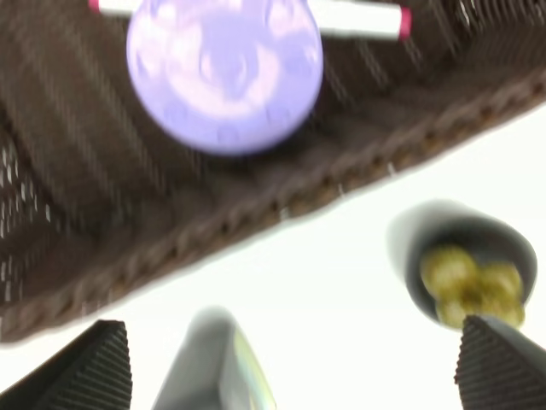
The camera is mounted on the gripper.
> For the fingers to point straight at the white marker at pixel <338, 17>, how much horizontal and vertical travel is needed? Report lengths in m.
Aligning the claw with the white marker at pixel <338, 17> in the end effector's frame takes 0.027 metres to the right and 0.062 metres up.
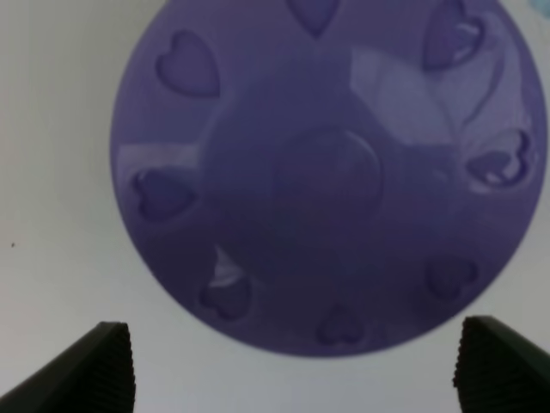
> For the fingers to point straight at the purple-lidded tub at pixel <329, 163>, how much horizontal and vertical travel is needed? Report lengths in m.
Aligning the claw with the purple-lidded tub in the end effector's frame takes 0.005 metres to the right and 0.048 metres up.
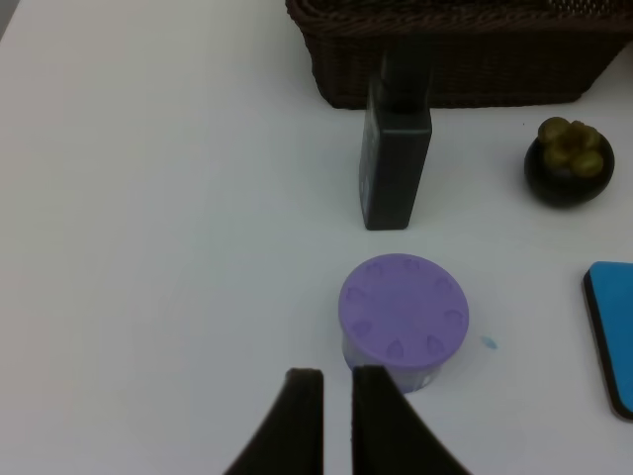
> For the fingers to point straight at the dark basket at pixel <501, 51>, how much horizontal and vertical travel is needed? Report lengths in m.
Aligning the claw with the dark basket in the end effector's frame takes 0.137 metres to the right and 0.028 metres up.
